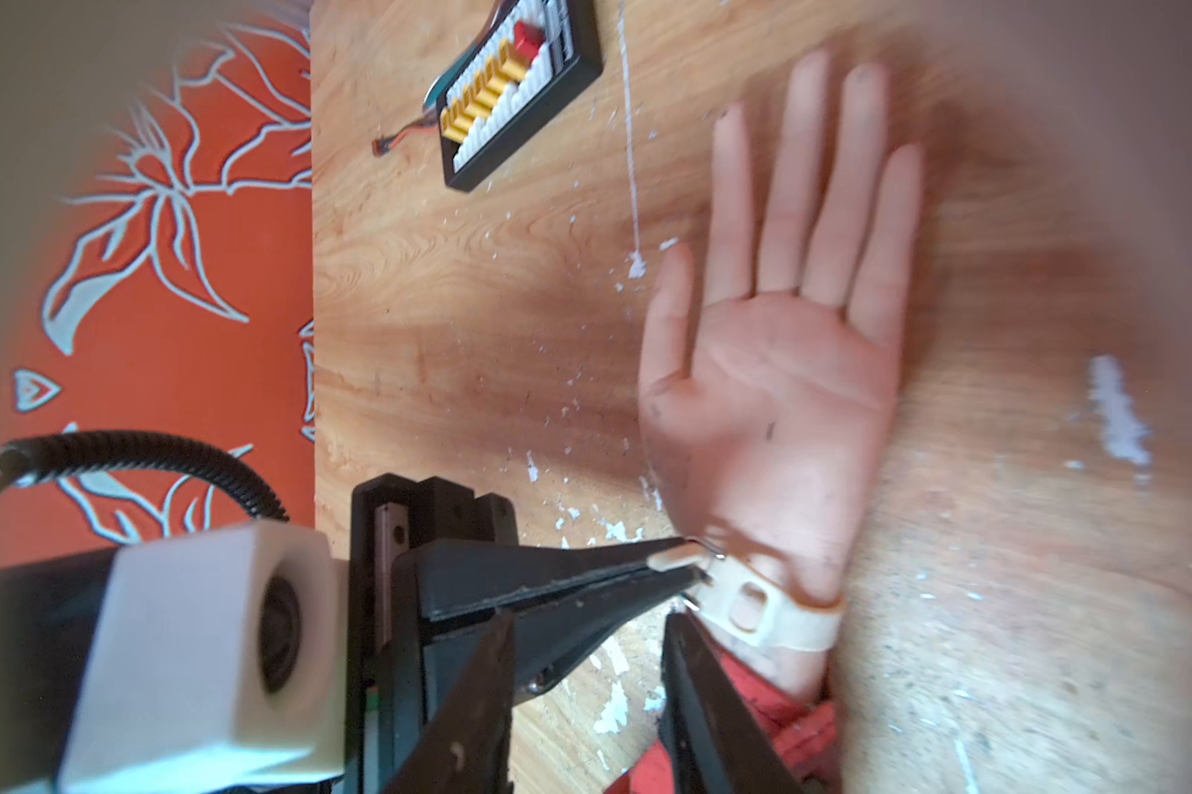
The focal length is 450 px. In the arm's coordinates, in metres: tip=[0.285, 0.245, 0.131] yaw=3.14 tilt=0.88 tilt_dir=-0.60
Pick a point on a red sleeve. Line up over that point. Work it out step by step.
Red sleeve: at (798, 726)
Going straight down, the gripper lands at: (755, 546)
Gap right in the image ≈ 0.012 m
Gap up in the image ≈ -0.055 m
Image right, in the arm's axes = (cos(yaw), sin(yaw)) = (cos(3.14), sin(3.14)) = (-1.000, 0.002)
Image up, in the arm's axes = (-sin(yaw), cos(yaw)) = (-0.002, -1.000)
Move = gap right × image right + gap up × image up = 0.012 × (-1.000, 0.002) + (-0.055) × (-0.002, -1.000) = (-0.012, 0.055) m
New position = tip + move = (0.285, 0.245) + (-0.012, 0.055) = (0.273, 0.300) m
Distance to move = √((-0.012)² + 0.055²) = 0.056 m
Lined up already (within 0.02 m)? 0.056 ≥ 0.02, so no
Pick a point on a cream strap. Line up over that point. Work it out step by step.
Cream strap: at (798, 626)
Going straight down, the gripper lands at: (755, 546)
Gap right in the image ≈ 0.013 m
Gap up in the image ≈ -0.021 m
Image right, in the arm's axes = (cos(yaw), sin(yaw)) = (cos(3.14), sin(3.14)) = (-1.000, 0.002)
Image up, in the arm's axes = (-sin(yaw), cos(yaw)) = (-0.002, -1.000)
Move = gap right × image right + gap up × image up = 0.013 × (-1.000, 0.002) + (-0.021) × (-0.002, -1.000) = (-0.013, 0.021) m
New position = tip + move = (0.285, 0.245) + (-0.013, 0.021) = (0.272, 0.266) m
Distance to move = √((-0.013)² + 0.021²) = 0.025 m
Lined up already (within 0.02 m)? 0.025 ≥ 0.02, so no
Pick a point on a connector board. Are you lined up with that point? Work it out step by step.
Connector board: at (534, 64)
Going straight down, the gripper lands at: (755, 546)
Gap right in the image ≈ -0.141 m
Gap up in the image ≈ 0.222 m
Image right, in the arm's axes = (cos(yaw), sin(yaw)) = (cos(3.14), sin(3.14)) = (-1.000, 0.002)
Image up, in the arm's axes = (-sin(yaw), cos(yaw)) = (-0.002, -1.000)
Move = gap right × image right + gap up × image up = -0.141 × (-1.000, 0.002) + 0.222 × (-0.002, -1.000) = (0.141, -0.222) m
New position = tip + move = (0.285, 0.245) + (0.141, -0.222) = (0.426, 0.023) m
Distance to move = √(0.141² + (-0.222)²) = 0.263 m
Lined up (within 0.02 m)? 0.263 ≥ 0.02, so no
